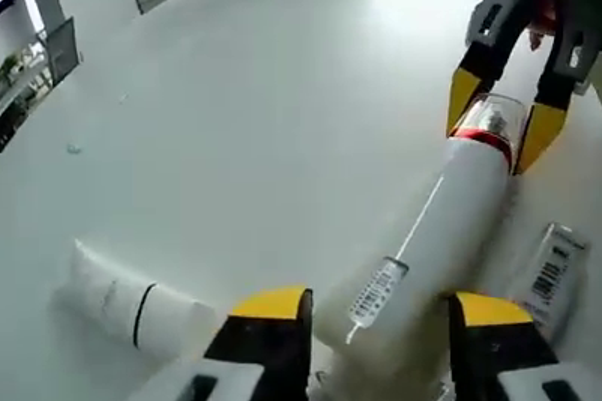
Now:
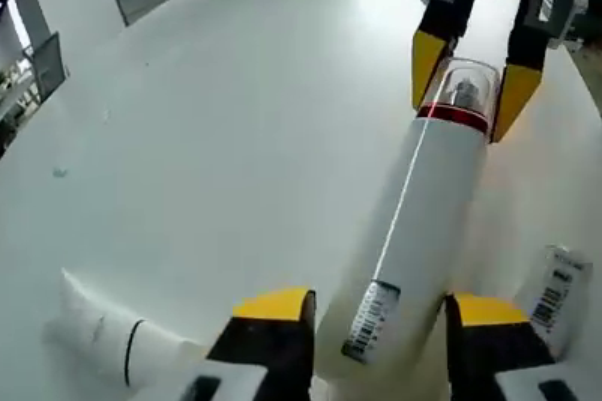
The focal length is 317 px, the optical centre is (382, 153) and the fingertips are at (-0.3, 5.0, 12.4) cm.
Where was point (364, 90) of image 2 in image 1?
[380, 90]
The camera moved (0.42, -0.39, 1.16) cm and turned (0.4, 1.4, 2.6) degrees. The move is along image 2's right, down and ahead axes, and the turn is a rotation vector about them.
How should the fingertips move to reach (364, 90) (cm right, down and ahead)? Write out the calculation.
In image 1: (380, 90)
Lens distortion: small
Without the rotation = (380, 90) rotated by (-0.4, -1.4, -2.6) degrees = (369, 93)
Shift in x = 369 − 364 = 5 px, too small to triangulate
Depth ≈ 27.2 cm
Right of the camera = (x − centre x) × depth ÷ focal length = (364 − 382) × 27.2 ÷ 317 = -1.5 cm
Down from the camera = (y − centre y) × depth ÷ focal length = (90 − 153) × 27.2 ÷ 317 = -5.4 cm
From the fingertips = (right, down, depth) − fingertips = (-1.5, -5.4, 27.2) − (-0.3, 5.0, 12.4) = (-1.2, -10.4, 14.8) cm
Is that point where the fingertips would close? no
